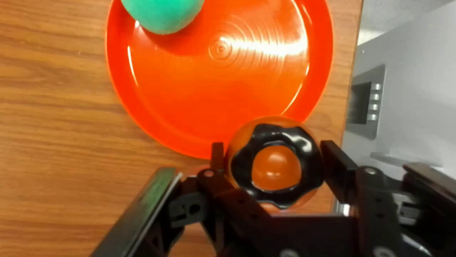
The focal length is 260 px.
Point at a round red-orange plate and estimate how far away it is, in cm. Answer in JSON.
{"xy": [223, 73], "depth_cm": 23.9}
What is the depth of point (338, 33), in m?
0.243
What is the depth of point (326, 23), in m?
0.231
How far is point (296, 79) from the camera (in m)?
0.241
